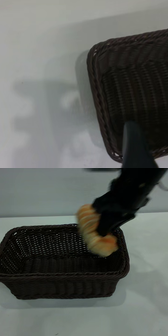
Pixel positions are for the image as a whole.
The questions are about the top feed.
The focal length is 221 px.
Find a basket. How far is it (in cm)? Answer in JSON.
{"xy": [140, 89], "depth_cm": 44.2}
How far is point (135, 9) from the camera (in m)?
0.479
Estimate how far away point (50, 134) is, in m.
0.437
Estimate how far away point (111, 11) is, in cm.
47.2
